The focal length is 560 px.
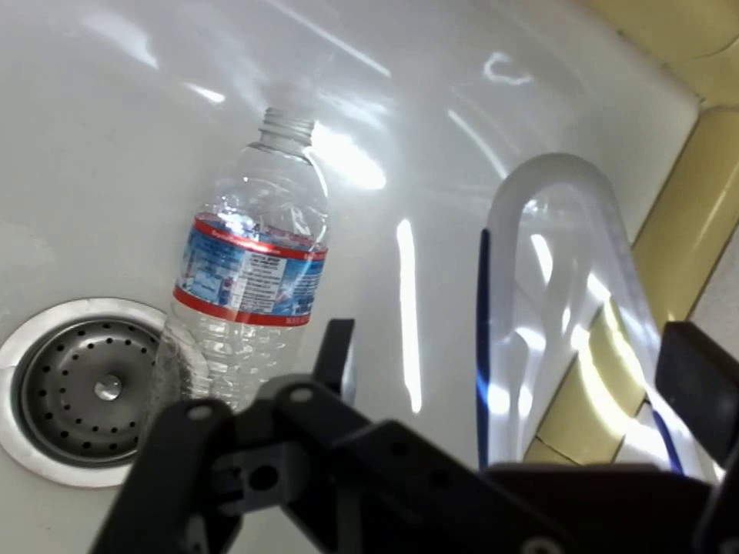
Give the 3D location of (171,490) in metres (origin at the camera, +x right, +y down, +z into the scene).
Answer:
(-0.030, 0.033, 0.088)

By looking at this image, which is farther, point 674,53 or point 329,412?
point 674,53

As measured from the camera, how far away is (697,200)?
197 millimetres

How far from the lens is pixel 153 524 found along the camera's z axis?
8.2cm

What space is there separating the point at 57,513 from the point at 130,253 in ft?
0.516

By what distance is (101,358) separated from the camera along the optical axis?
33.3 cm

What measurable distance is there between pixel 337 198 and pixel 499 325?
16.1 cm

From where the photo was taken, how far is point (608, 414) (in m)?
0.202

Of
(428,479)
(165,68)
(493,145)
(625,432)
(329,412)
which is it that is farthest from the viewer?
(165,68)

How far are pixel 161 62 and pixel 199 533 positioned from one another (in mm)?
267

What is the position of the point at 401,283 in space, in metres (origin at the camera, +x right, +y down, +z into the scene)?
(0.018, 0.004, 0.315)

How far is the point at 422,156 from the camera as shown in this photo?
300 millimetres

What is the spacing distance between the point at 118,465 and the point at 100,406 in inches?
1.42

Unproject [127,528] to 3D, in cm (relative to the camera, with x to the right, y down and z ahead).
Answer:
(-3.4, 3.5, 8.1)

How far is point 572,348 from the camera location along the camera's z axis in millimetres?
210

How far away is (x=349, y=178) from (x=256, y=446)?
0.724ft

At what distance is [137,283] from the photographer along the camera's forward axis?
1.042 ft

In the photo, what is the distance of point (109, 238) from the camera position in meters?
0.308

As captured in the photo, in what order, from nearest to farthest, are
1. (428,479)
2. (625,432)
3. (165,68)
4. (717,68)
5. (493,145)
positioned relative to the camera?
1. (428,479)
2. (717,68)
3. (625,432)
4. (493,145)
5. (165,68)

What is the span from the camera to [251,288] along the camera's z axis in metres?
0.268

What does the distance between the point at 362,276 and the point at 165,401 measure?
126 millimetres

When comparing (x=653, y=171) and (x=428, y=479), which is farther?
(x=653, y=171)

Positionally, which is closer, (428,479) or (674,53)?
(428,479)
